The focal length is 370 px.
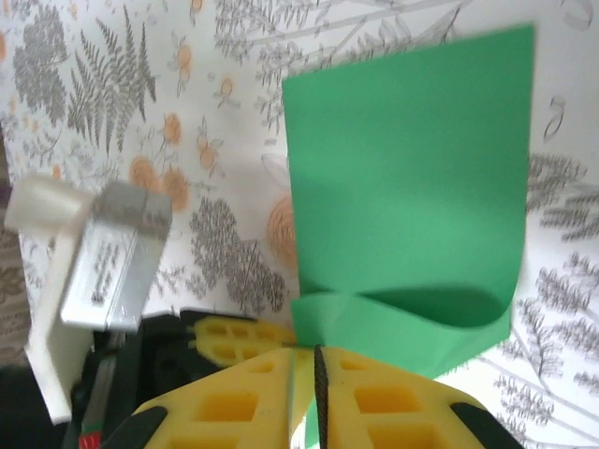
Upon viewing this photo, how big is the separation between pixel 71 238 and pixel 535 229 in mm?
144

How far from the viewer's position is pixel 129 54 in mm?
251

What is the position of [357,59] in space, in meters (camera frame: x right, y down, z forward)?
(0.022, -0.066, 0.145)

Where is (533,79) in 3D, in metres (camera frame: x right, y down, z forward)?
(0.070, -0.044, 0.110)

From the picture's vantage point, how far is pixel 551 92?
4.25 inches

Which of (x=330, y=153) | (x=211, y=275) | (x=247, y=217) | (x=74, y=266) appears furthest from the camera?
(x=211, y=275)

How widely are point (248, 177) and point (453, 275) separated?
0.113 metres

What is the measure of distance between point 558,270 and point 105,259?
0.467ft

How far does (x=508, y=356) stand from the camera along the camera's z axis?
0.418 feet

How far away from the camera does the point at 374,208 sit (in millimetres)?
151

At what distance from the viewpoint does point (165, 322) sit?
16.0 centimetres

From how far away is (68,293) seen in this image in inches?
4.45

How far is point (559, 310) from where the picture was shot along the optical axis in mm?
116

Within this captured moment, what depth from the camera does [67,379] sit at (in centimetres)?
12.8

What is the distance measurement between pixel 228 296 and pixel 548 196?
17.3 centimetres

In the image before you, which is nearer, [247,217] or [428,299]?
[428,299]

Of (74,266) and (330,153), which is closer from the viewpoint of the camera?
(74,266)
